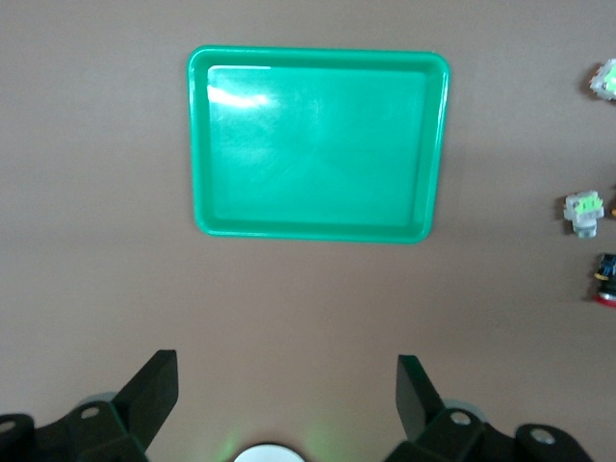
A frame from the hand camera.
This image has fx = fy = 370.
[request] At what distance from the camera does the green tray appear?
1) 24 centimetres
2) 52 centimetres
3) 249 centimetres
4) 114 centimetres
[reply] 2)
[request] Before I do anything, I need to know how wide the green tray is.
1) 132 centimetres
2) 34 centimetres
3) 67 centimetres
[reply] 2)
